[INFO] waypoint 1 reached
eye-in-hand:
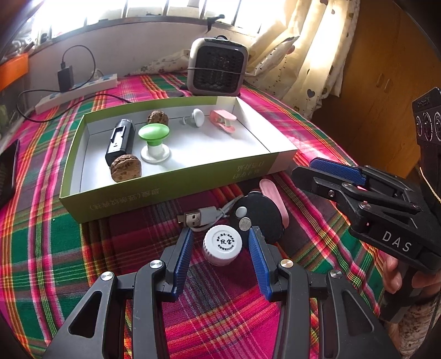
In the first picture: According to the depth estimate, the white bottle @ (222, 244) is eleven centimetres from the camera.
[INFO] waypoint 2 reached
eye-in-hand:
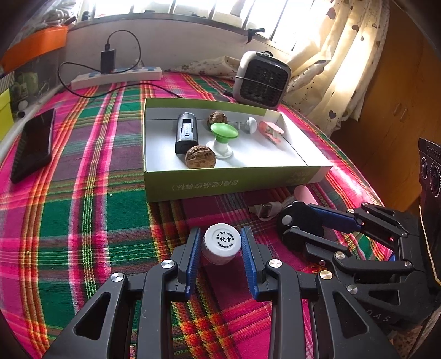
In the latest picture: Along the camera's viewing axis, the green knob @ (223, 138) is eighteen centimetres out.
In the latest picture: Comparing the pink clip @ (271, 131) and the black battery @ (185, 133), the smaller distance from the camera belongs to the black battery.
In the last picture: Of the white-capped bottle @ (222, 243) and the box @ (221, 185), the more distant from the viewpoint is the box.
